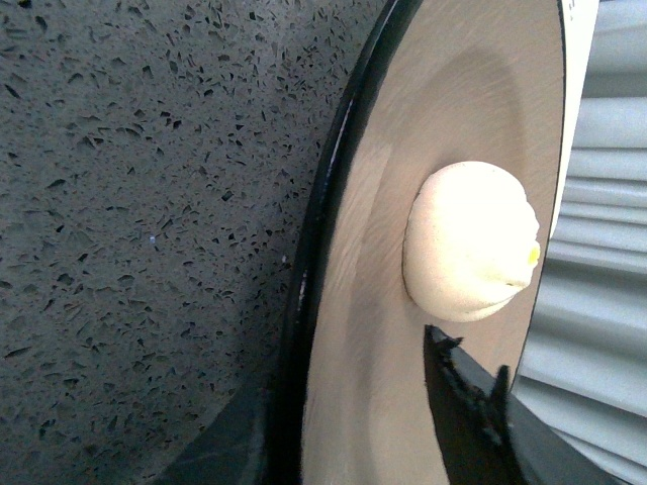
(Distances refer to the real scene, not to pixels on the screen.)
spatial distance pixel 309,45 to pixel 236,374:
0.099 metres
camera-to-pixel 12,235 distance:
0.069 metres
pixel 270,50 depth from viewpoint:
0.107 metres
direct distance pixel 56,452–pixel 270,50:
0.106 metres
